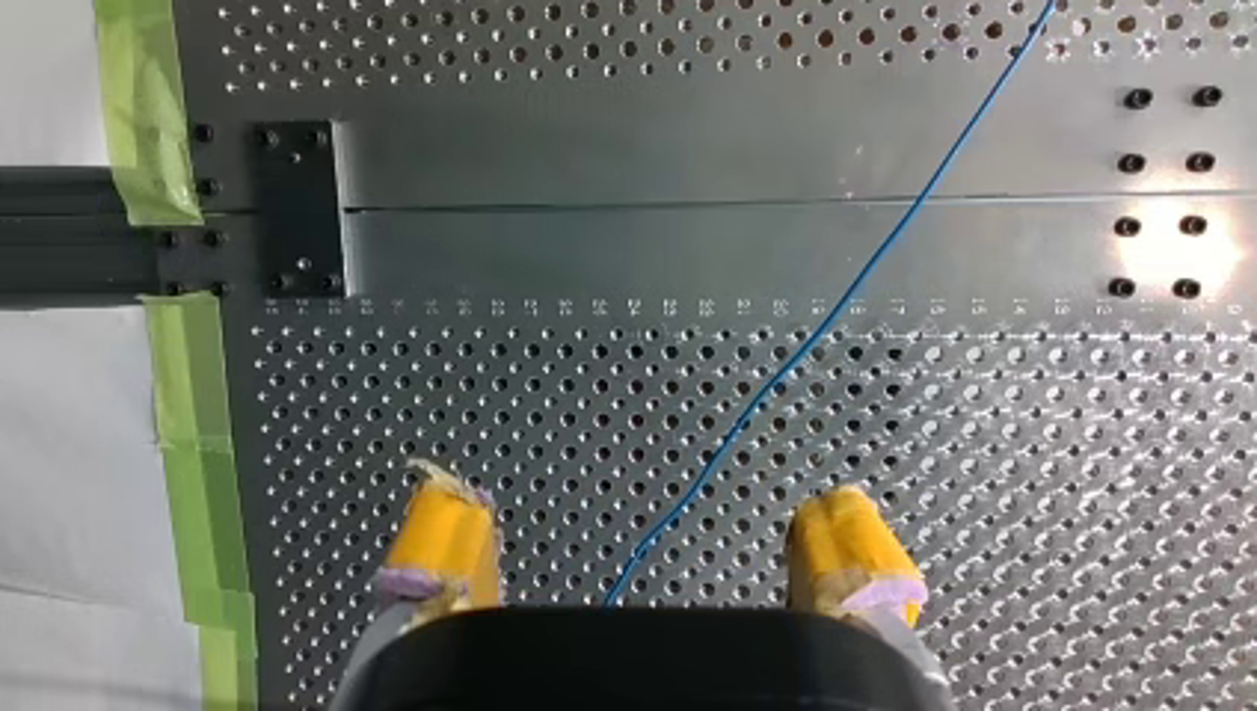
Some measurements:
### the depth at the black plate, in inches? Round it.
20

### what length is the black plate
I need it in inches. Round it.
4

